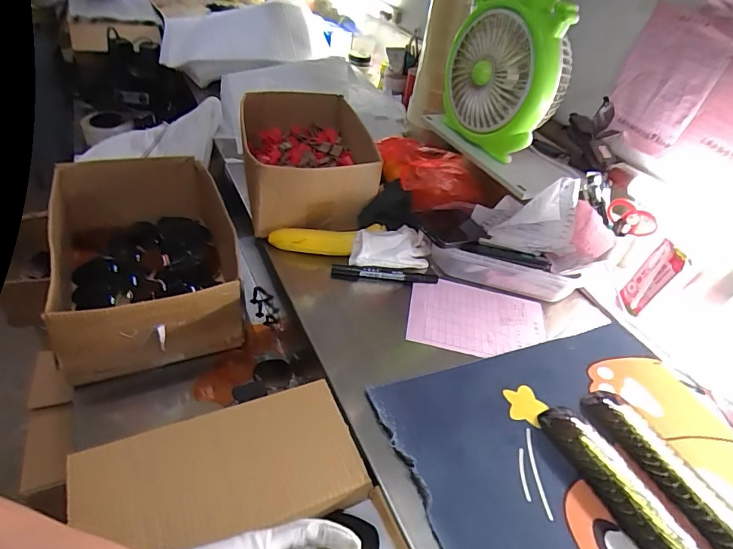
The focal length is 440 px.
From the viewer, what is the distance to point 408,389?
1.802ft

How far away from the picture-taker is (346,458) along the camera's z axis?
18.82 inches

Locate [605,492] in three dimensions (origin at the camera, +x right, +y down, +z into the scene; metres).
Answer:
(0.251, 0.229, 0.466)

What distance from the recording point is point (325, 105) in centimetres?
91.4

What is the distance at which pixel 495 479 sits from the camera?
1.549 feet

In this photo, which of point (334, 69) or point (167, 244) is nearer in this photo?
point (167, 244)

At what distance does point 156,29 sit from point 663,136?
1.567 meters

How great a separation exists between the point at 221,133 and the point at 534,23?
0.690m

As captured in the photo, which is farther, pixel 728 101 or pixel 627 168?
pixel 627 168

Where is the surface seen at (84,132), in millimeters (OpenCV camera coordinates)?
(-717, -362, 1131)

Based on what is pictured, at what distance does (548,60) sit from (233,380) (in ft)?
2.222

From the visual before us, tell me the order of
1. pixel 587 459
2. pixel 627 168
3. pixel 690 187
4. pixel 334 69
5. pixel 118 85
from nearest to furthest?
pixel 587 459 < pixel 690 187 < pixel 627 168 < pixel 334 69 < pixel 118 85

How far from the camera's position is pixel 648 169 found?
0.712 meters

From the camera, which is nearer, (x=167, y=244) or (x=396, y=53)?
(x=167, y=244)

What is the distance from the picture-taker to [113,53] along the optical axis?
1447 millimetres

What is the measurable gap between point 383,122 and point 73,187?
2.369 feet

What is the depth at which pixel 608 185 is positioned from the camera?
0.732m

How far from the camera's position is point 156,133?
1.097 metres

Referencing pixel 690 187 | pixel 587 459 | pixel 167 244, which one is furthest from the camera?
pixel 167 244

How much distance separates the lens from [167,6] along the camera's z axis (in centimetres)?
161.4

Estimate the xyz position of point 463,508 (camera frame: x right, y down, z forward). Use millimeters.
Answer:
(99, 239, 453)

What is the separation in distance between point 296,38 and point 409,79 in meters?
0.430

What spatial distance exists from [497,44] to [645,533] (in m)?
0.659
